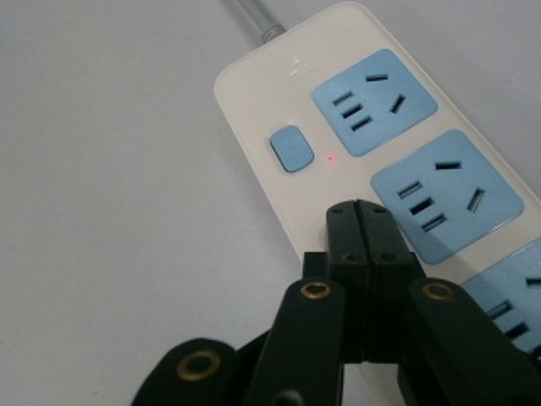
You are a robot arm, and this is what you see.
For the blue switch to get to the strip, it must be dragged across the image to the right.
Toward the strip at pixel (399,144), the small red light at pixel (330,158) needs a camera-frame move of 2 cm right, 0 cm up and 0 cm back.
